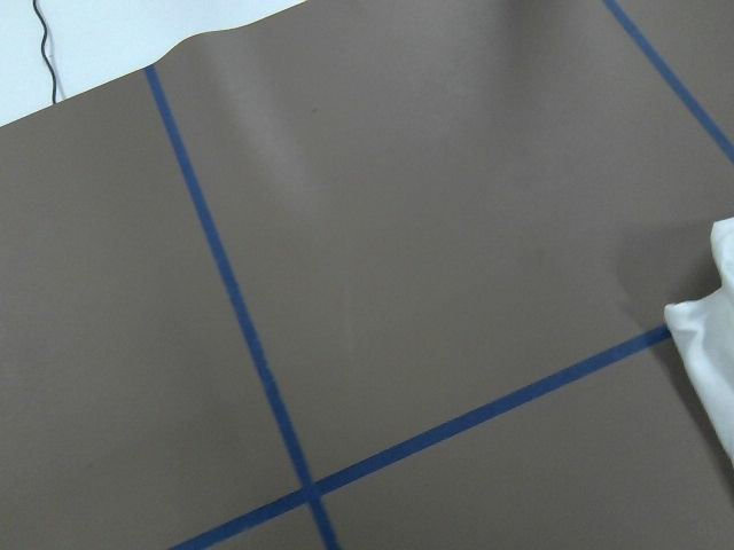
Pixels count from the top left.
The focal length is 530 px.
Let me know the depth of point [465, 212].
I'd say 43.2 centimeters.
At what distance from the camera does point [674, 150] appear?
About 43.3 centimeters from the camera.
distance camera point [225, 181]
I'd estimate 46.1 centimeters.
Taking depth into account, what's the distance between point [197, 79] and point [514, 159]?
Around 29.8 centimeters, point to point.
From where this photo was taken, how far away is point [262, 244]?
Somewhere near 44.1 centimeters.
